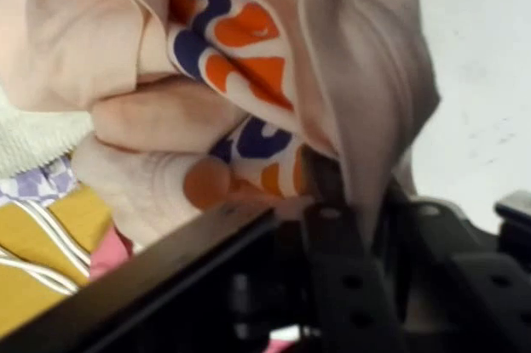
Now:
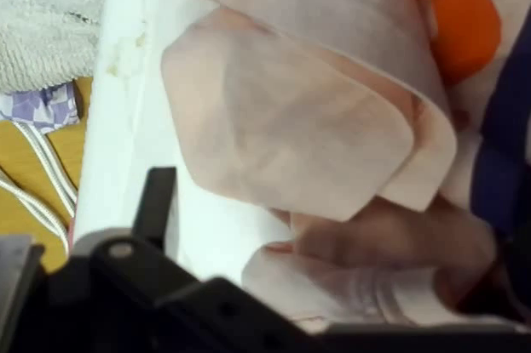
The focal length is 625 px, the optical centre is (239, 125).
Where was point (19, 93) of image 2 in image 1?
[21, 173]
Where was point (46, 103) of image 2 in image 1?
[47, 177]
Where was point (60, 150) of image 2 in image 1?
[63, 219]
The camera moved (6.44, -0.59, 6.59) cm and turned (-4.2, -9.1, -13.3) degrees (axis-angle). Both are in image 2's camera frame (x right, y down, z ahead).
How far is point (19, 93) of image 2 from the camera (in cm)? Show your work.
Same point in image 1: (21, 173)
Lens distortion: small
With the camera's turn undone = (21, 173) rotated by (4.2, 9.1, 13.3) degrees = (127, 88)
Parallax in x = 127 - 19 = 108 px
Pixels from centre = 127 - 239 = -112 px
Depth = (focal length * move right - pixels from centre * move ahead) / parallax = (625 * 6.44 - (-112) * 6.59) / 108 = (4025 - (-738.08)) / 108 = 4763.08 / 108 = 44.1 cm
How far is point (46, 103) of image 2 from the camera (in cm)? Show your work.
Same point in image 1: (47, 177)
Lens distortion: small
With the camera's turn undone = (47, 177) rotated by (4.2, 9.1, 13.3) degrees = (149, 98)
Parallax in x = 149 - 46 = 103 px
Pixels from centre = 149 - 239 = -90 px
Depth = (focal length * move right - pixels from centre * move ahead) / parallax = (625 * 6.44 - (-90) * 6.59) / 103 = (4025 - (-593.1)) / 103 = 4618.1 / 103 = 44.8 cm
